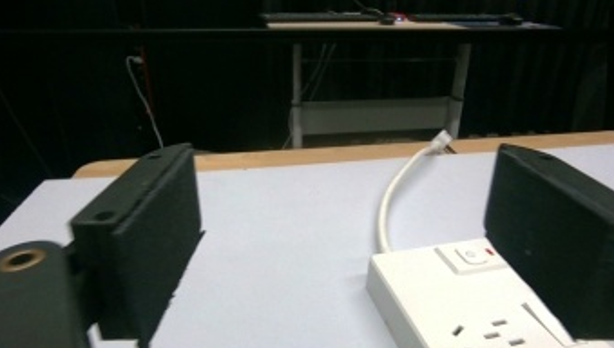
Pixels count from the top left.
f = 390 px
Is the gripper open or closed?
The gripper is open.
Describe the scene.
Two dark gripper fingers reach over a white tabletop with a wooden edge. A white power strip with a switch sits at the lower right, its white cord running toward the far edge. Behind it, another desk stands against a dark background.
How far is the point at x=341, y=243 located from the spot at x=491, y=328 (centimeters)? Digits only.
13.0
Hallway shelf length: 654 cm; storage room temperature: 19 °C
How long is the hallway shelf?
The hallway shelf is 654 cm long.
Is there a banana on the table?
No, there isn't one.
